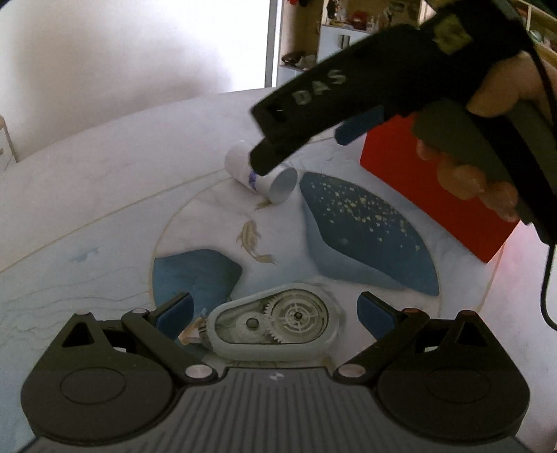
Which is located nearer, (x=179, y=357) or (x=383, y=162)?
(x=179, y=357)

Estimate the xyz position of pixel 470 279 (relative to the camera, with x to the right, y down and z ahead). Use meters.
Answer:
(0.180, 0.041, 0.194)

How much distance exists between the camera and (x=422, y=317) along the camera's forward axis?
0.281 ft

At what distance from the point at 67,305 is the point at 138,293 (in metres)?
0.072

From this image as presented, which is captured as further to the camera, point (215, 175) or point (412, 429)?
point (215, 175)

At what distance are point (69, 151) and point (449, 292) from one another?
54.2cm

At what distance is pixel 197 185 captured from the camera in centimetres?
26.5

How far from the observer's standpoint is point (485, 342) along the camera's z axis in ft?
0.198

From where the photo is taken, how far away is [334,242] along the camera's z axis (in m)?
0.214

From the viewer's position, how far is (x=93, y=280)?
6.70 inches

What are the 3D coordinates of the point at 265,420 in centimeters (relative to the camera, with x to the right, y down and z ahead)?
(-0.3, 3.8, 4.3)

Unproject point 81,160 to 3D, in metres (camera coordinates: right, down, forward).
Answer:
(-0.294, -0.112, 0.284)

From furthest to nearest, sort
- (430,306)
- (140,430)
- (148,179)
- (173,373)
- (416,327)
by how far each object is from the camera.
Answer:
(148,179) > (430,306) > (416,327) > (173,373) > (140,430)

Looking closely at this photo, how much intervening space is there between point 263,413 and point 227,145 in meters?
0.337

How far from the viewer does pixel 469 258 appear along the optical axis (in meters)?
0.213

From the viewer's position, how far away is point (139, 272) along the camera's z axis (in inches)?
7.21

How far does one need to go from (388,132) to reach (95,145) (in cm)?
42.1

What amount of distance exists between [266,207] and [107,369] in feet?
0.663

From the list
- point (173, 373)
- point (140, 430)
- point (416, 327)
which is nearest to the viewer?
point (140, 430)

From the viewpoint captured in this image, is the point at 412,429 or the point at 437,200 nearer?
the point at 412,429

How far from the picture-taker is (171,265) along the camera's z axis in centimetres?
18.9

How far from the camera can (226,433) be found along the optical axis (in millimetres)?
38
